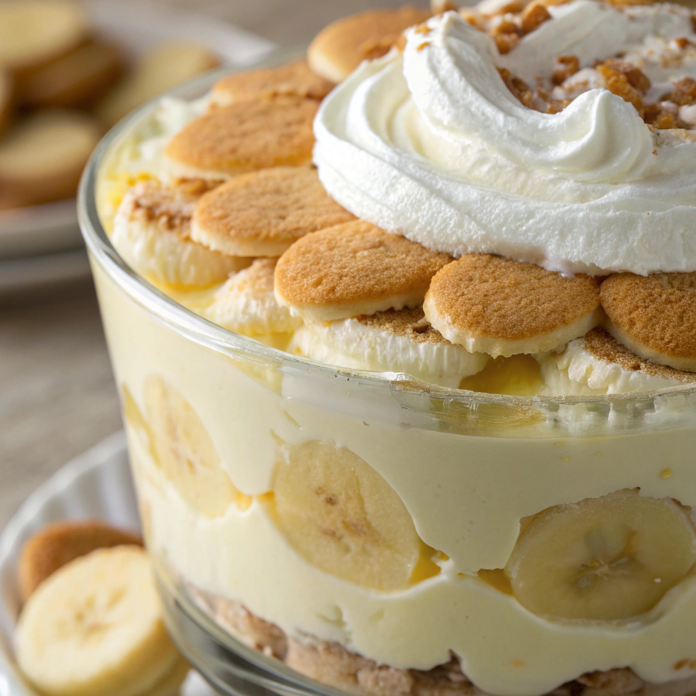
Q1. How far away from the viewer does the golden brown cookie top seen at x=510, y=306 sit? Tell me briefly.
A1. About 29.4 cm from the camera.

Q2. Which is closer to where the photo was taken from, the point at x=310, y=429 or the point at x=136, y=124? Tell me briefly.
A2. Going with the point at x=310, y=429.

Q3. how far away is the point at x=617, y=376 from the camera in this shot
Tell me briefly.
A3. 28.7 cm from the camera.

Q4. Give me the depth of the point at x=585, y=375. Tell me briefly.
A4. About 29.1 cm from the camera.

